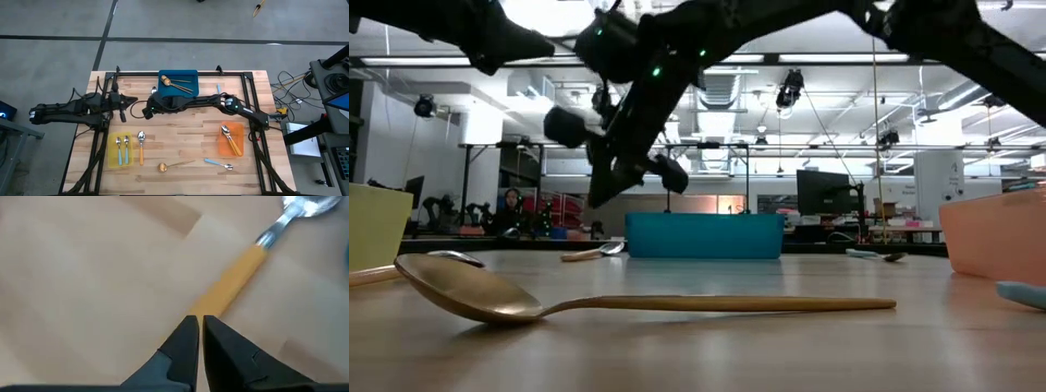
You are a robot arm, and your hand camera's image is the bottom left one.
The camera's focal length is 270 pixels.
Which would the camera see as farther away: point (53, 316) or the loose orange-handled spoon at pixel (238, 274)? Answer in a sentence. Answer: Point (53, 316) lies farther out.
Which would the camera see as farther away: point (338, 346) or point (73, 333)? Answer in a sentence. Answer: Point (73, 333) lies farther out.
Which would the camera see as farther away: point (106, 210) or point (295, 232)? Answer in a sentence. Answer: Point (106, 210) lies farther out.
Tell me the distance from the viewpoint to point (229, 202). Answer in a sentence. Answer: I'd say 20cm.
How long would a straight line from the loose orange-handled spoon at pixel (238, 274) to point (295, 232) be? Answer in a sentence. Answer: I get 5cm.
